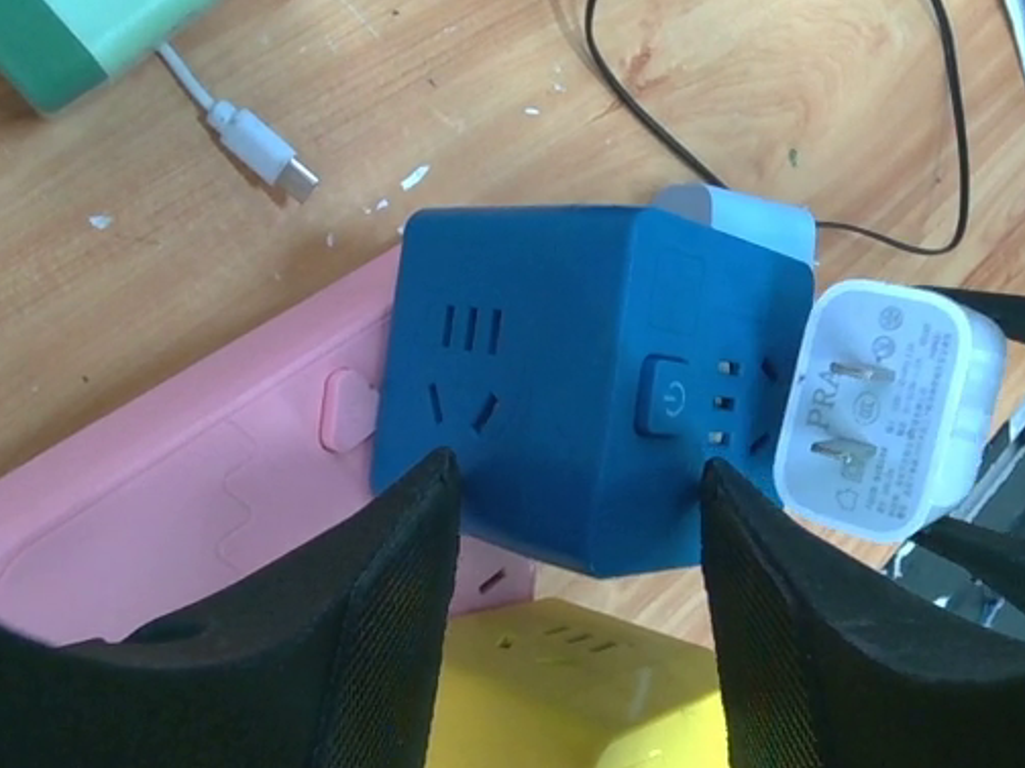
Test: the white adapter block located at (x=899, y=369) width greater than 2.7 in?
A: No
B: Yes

A

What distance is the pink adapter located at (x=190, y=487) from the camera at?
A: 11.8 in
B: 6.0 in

B

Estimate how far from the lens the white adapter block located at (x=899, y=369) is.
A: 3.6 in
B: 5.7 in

B

